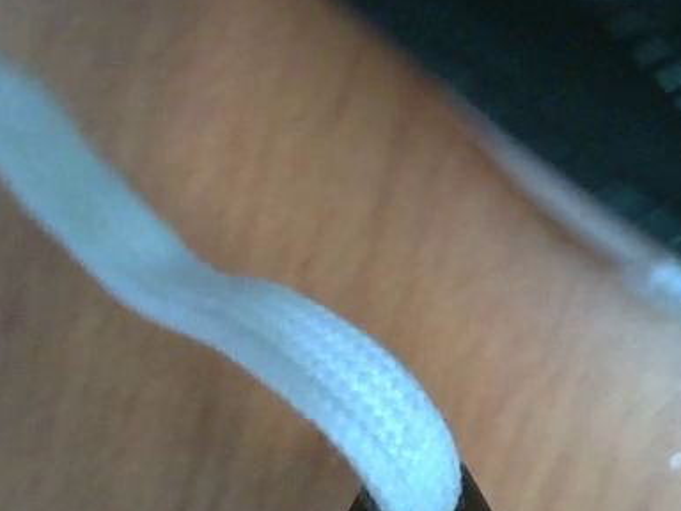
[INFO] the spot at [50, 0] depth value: 0.10 m
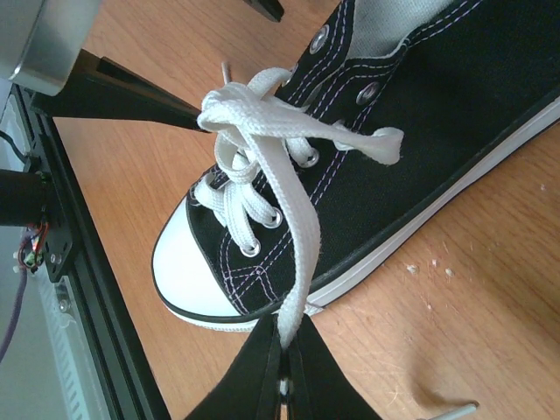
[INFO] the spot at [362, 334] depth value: 0.16 m
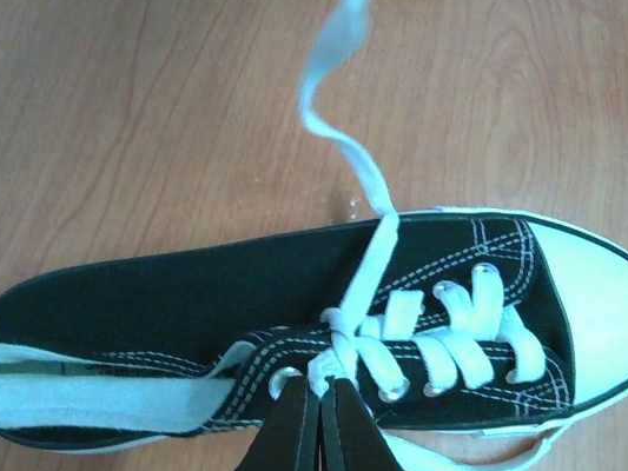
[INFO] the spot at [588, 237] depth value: 0.18 m
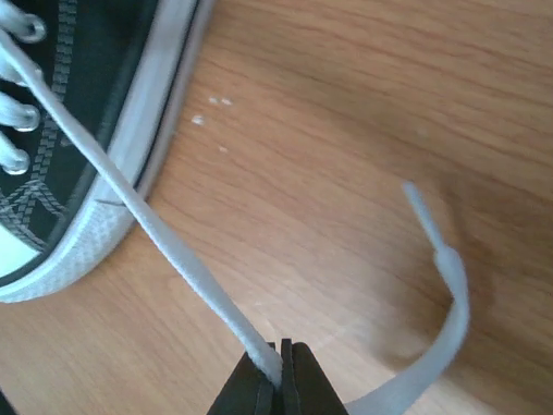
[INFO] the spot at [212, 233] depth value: 0.15 m
